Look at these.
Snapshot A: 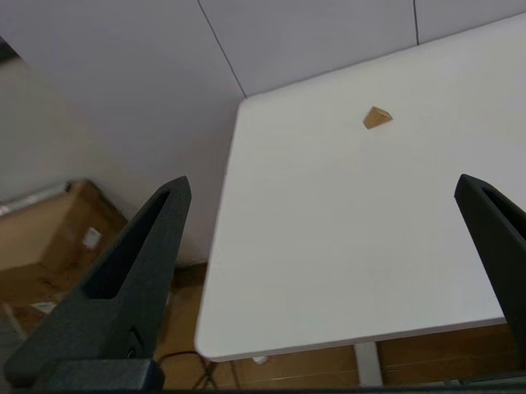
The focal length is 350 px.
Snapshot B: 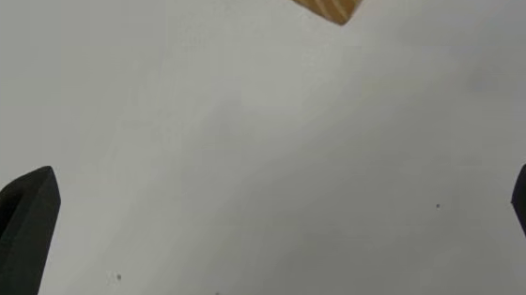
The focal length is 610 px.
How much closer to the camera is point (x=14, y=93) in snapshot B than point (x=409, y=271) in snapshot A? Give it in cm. 18.1 cm
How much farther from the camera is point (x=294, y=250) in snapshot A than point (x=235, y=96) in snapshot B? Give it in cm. 28.4 cm
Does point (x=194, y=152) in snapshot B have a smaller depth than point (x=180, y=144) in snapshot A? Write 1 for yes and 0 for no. 1
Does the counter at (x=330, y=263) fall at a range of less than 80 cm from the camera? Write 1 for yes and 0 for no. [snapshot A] 1
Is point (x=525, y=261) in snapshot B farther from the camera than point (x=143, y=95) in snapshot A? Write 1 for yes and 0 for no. 0
